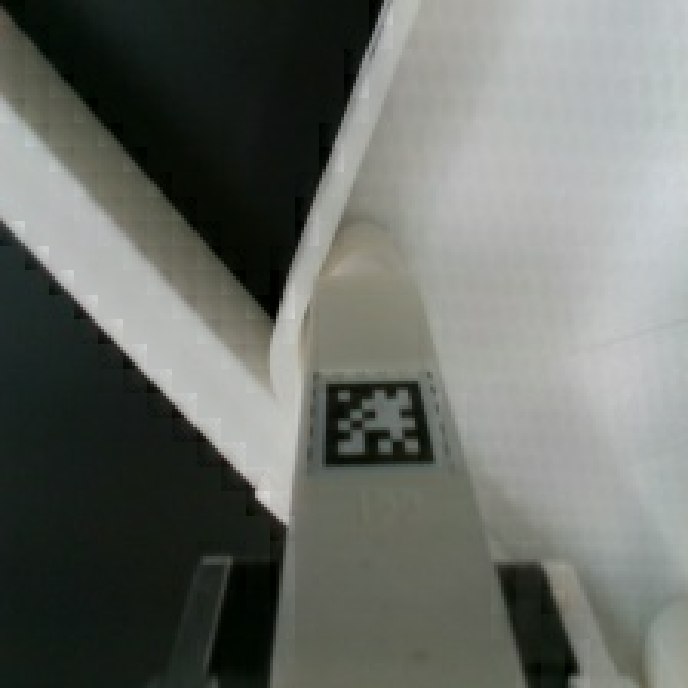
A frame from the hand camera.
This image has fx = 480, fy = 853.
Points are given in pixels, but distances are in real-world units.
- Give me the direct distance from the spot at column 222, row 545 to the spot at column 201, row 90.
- About 10.4 centimetres, straight-line.
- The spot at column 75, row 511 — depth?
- 20.2 centimetres, roughly.
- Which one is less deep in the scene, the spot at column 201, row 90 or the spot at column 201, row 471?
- Going with the spot at column 201, row 90.
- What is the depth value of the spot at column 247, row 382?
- 15.7 centimetres, roughly.
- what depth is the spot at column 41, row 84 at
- 15.4 centimetres or so.
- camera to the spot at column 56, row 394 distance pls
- 19.0 centimetres from the camera.
